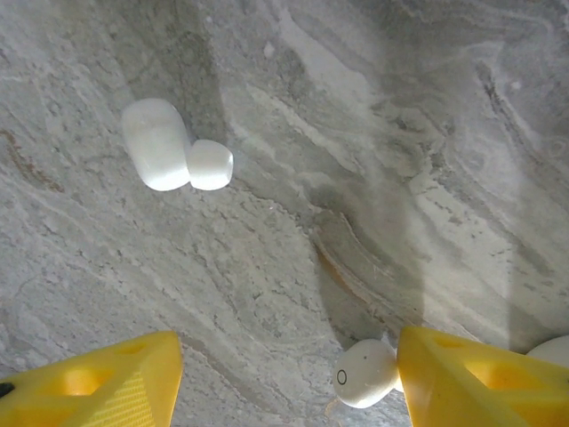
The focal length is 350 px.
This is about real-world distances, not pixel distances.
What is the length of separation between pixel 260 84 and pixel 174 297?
0.233ft

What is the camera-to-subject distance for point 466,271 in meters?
0.091

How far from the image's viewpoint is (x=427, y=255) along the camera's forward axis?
9.1cm

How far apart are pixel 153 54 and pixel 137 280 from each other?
0.223 ft

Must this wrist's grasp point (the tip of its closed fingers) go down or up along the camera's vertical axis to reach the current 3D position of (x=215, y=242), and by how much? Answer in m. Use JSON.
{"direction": "up", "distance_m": 0.027}

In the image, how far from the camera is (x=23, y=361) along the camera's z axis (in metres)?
0.138

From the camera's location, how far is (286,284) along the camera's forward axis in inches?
4.03

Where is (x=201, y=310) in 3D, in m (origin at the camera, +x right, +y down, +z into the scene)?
(-0.027, 0.031, 0.112)

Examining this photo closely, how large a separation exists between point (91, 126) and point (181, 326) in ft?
0.222

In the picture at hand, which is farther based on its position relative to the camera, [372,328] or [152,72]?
[372,328]

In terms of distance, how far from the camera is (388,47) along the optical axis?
73 millimetres

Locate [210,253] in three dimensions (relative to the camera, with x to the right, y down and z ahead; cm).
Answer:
(-2.2, 1.2, 10.2)

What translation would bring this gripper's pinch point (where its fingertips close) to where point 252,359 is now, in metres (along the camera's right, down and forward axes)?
(-0.012, 0.014, 0.024)

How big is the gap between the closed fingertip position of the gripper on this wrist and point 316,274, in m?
0.021

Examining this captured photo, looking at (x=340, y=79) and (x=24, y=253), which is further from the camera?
(x=24, y=253)

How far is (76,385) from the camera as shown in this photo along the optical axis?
0.071m

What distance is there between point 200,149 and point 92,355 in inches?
2.03

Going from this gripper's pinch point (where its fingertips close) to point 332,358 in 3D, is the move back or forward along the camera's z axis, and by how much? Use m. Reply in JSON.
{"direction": "forward", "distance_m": 0.018}

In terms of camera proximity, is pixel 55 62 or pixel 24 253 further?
pixel 24 253

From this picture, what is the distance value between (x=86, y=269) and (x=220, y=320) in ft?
0.153

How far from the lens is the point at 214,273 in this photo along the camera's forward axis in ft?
0.344

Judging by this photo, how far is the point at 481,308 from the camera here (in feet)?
0.312

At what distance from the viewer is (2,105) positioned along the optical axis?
9.4 centimetres

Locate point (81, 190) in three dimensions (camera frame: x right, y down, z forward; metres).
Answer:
(-0.060, -0.007, 0.101)

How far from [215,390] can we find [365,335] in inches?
2.40
